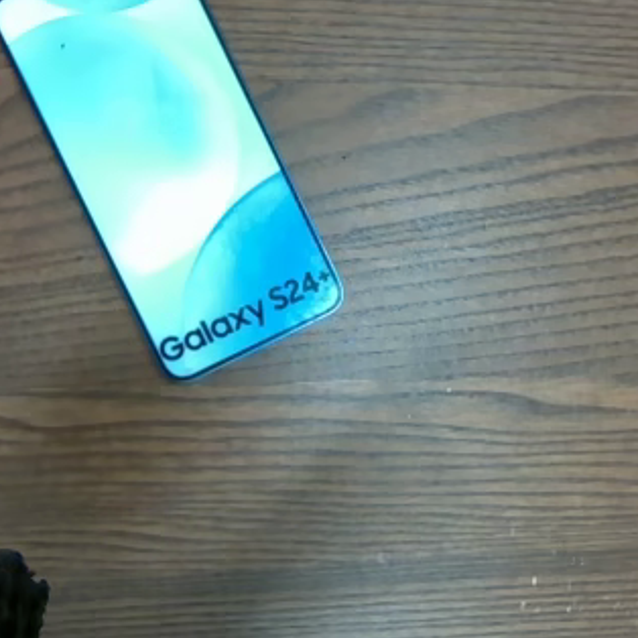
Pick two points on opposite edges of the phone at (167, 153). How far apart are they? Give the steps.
Real size ≈ 7.3 cm
Endpoints: (79, 197), (254, 111)
Size in pixels = sqrt((254 - 79)^2 + (197 - 111)^2) = 195 px
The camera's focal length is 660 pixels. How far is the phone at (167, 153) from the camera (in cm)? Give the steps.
Depth = focal length * real size / size in pixels = 660 * 7.3 / 195 = 24.7 cm
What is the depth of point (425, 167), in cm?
26.9
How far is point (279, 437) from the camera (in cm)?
26.1
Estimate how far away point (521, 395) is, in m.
0.274
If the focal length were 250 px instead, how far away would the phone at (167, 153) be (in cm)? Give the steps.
Depth = focal length * real size / size in pixels = 250 * 7.3 / 195 = 9.4 cm
